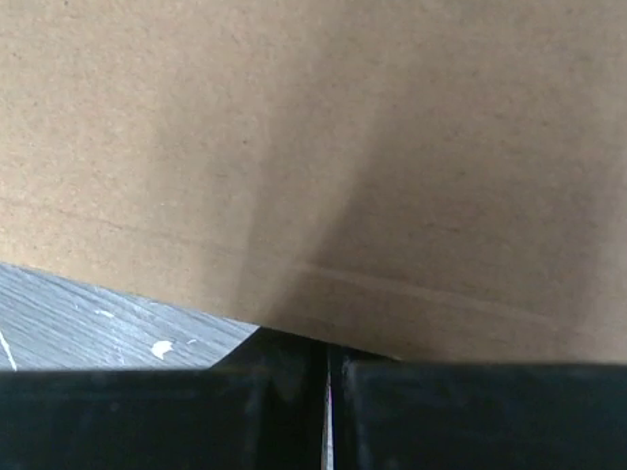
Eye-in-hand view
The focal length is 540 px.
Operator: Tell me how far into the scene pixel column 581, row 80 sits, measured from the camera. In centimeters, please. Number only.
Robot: 7
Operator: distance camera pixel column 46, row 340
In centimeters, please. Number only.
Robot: 20
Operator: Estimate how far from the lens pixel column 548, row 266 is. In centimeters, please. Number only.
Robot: 8
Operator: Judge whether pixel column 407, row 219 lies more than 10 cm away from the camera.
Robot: no
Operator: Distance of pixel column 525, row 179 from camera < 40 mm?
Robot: no
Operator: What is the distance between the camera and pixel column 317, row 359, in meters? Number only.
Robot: 0.08
